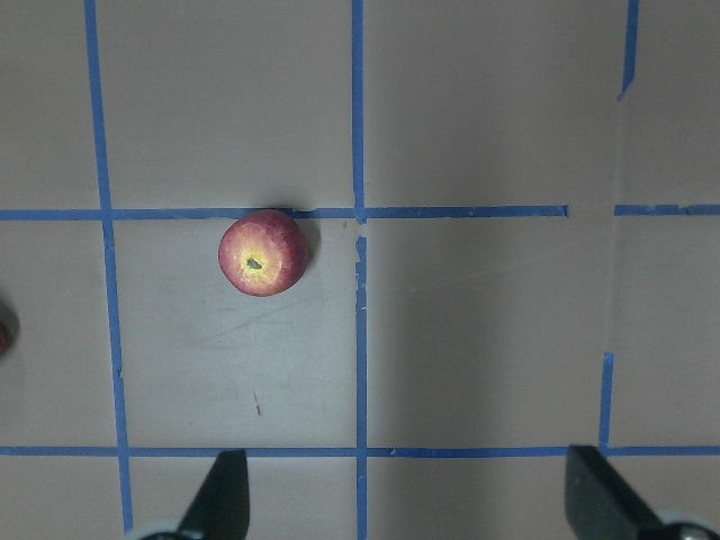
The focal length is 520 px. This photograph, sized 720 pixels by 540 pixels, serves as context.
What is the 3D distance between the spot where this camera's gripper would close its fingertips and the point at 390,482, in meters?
0.396

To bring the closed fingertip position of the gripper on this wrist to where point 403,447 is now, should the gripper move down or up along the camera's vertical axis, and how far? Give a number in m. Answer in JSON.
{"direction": "down", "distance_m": 0.117}

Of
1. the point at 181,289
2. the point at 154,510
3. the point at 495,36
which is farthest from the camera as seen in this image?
the point at 154,510

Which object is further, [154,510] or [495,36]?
[154,510]

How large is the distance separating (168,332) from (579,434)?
16.37 inches

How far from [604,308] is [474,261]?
133 mm

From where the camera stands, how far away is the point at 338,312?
0.501m

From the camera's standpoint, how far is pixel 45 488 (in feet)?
1.742

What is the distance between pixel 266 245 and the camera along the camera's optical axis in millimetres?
429

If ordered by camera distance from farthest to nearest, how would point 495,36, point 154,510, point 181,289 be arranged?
point 154,510, point 181,289, point 495,36

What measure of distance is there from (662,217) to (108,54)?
0.527 meters

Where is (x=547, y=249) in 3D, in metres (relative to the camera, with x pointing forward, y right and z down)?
(0.488, 0.172, -0.021)

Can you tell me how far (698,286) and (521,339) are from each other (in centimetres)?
17.2

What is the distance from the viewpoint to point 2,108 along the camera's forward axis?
47.7cm

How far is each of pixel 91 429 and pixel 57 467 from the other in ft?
0.185

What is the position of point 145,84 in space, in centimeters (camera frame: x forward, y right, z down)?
(47.2, -19.7, -17.0)

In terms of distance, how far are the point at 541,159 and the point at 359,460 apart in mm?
339

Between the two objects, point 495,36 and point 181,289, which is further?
point 181,289

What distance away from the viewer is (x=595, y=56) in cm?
46.3

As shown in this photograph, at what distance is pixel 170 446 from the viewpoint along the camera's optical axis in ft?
1.716

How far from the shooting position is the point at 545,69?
0.465 m

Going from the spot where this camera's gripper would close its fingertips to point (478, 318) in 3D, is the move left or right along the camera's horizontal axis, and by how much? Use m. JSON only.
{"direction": "right", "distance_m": 0.098}

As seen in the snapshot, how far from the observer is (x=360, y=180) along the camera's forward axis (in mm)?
482

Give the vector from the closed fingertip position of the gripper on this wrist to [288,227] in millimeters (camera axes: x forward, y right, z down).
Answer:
(287, -76, -95)

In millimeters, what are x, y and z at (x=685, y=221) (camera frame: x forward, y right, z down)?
(483, 299, -47)

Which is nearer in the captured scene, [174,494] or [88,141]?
[88,141]

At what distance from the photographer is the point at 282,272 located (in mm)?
434
